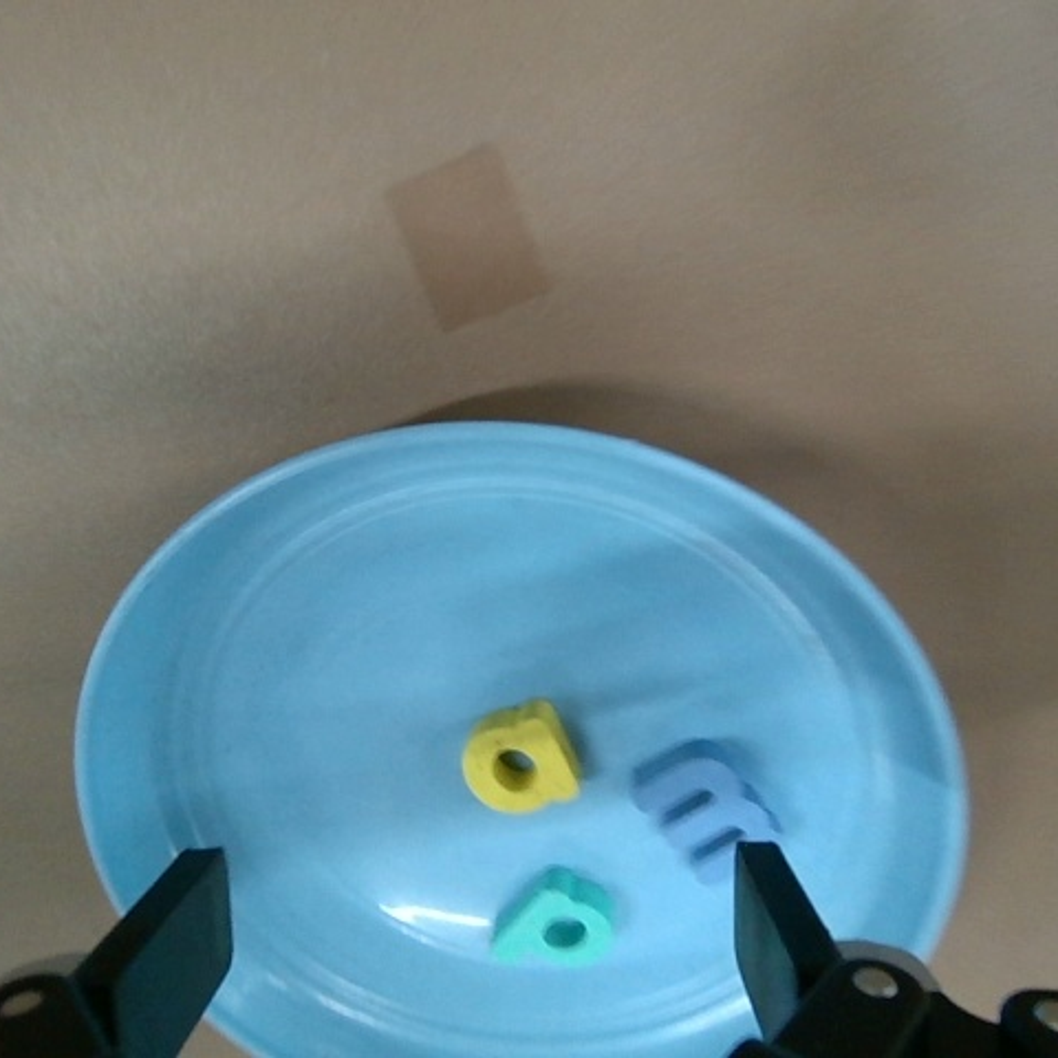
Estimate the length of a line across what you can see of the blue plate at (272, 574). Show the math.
Physical size ≈ 18.7 cm
Edges: (76, 740), (957, 740)
Apparent size = 957 - 76 = 881 px
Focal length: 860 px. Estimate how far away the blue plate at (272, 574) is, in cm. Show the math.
Distance = focal length · physical size / apparent size = 860 · 18.7 / 881 = 18.3 cm
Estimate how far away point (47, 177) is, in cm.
16.9
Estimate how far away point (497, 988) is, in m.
0.234
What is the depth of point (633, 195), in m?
0.162
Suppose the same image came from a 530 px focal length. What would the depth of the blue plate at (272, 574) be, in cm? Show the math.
Distance = focal length · physical size / apparent size = 530 · 18.7 / 881 = 11.2 cm
